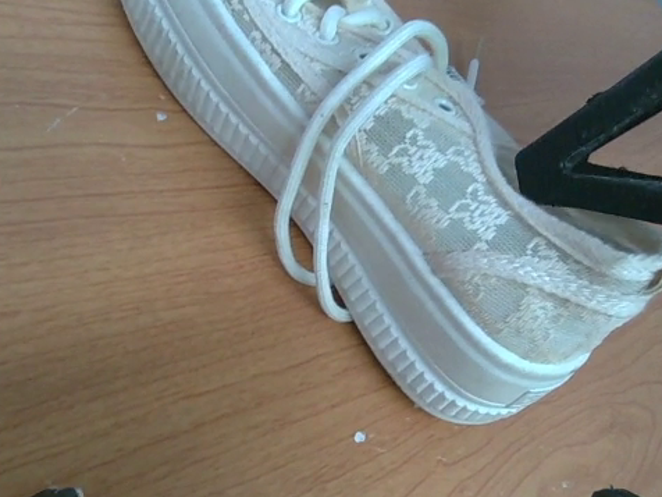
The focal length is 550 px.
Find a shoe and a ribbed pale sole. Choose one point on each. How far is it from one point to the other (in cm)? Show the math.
Shoe: pixel (481, 294), depth ≈ 16.6 cm
Ribbed pale sole: pixel (392, 347), depth ≈ 19.6 cm
Difference in the image plane ≈ 2.9 cm
Depth difference = 19.6 - 16.6 = 3.0 cm
Straight-line distance = √(difference in the image plane² + depth difference²) = √(2.9² + 3.0²) = 4.2 cm
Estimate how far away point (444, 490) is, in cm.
20.6
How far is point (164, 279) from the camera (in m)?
0.181
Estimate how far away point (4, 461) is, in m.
0.140
